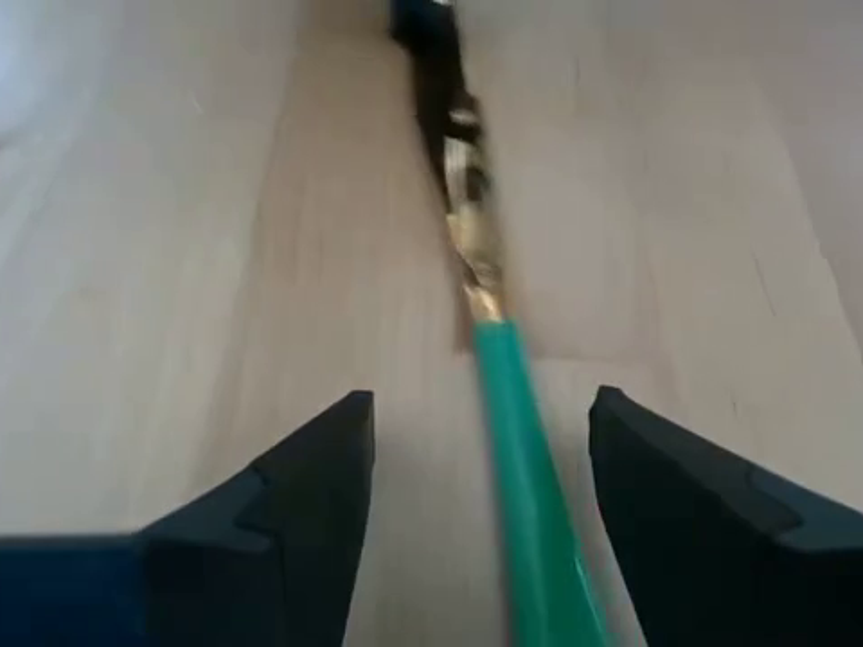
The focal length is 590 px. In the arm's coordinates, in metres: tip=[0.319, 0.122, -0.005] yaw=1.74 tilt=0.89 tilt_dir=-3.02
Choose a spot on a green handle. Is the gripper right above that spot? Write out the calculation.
Green handle: pixel (554, 604)
Going straight down, the gripper lands at: (478, 443)
Gap right in the image ≈ 0.012 m
Gap up in the image ≈ -0.030 m
Image right, in the arm's axes = (cos(yaw), sin(yaw)) = (cos(1.74), sin(1.74)) = (-0.168, 0.986)
Image up, in the arm's axes = (-sin(yaw), cos(yaw)) = (-0.986, -0.168)
Move = gap right × image right + gap up × image up = 0.012 × (-0.168, 0.986) + (-0.030) × (-0.986, -0.168) = (0.028, 0.017) m
Target = tip + move = (0.319, 0.122) + (0.028, 0.017) = (0.347, 0.139) m
Distance to move = √(0.028² + 0.017²) = 0.033 m
Lined up (within 0.02 m)? 0.033 ≥ 0.02, so no
